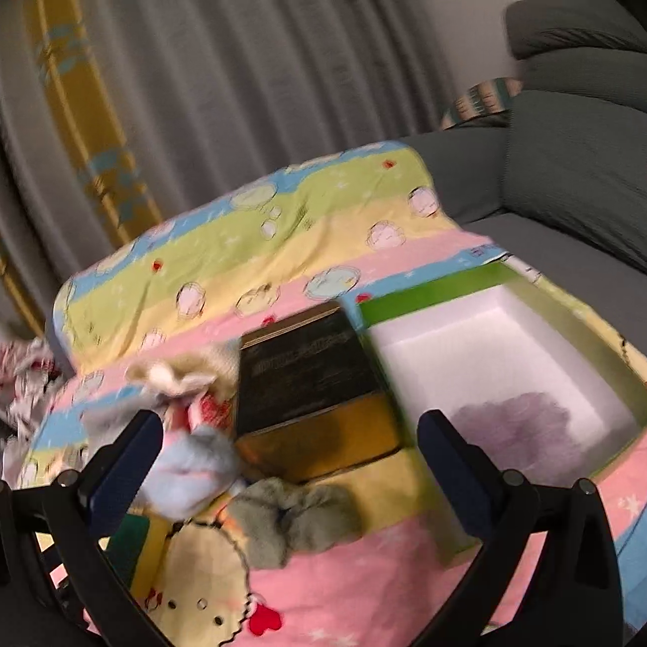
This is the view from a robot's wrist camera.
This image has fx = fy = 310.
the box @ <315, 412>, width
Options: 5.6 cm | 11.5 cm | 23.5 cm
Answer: 11.5 cm
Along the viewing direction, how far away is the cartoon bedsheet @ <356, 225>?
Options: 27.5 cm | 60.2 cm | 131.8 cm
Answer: 60.2 cm
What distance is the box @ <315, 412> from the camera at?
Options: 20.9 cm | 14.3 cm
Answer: 20.9 cm
